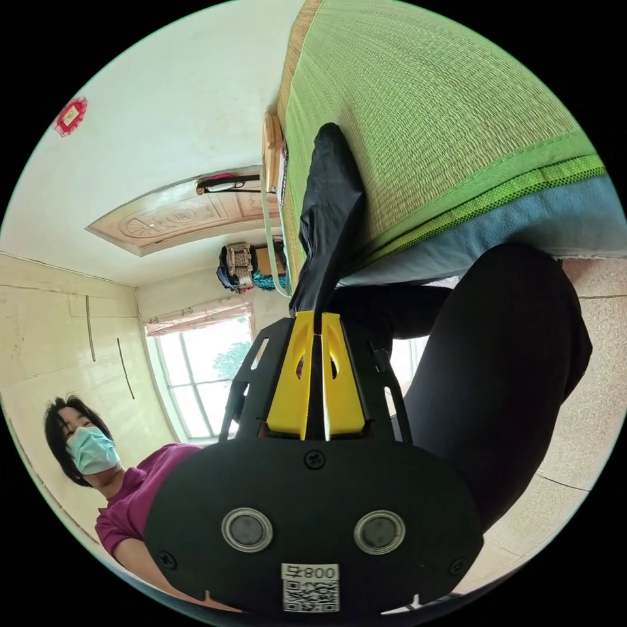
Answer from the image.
<question>Judge whether the spot at pixel (369, 288) lies more than 0.3 metres away from the camera.</question>
<answer>yes</answer>
<question>Distance of the spot at pixel (198, 352) from the lens? (in m)</question>
<answer>3.1</answer>
<question>What's the camera's distance to the spot at pixel (349, 293)? (in m)</question>
<answer>0.4</answer>
<question>Work out whether the spot at pixel (193, 395) or the spot at pixel (179, 177) is the more distant one.</question>
<answer>spot at pixel (193, 395)</answer>
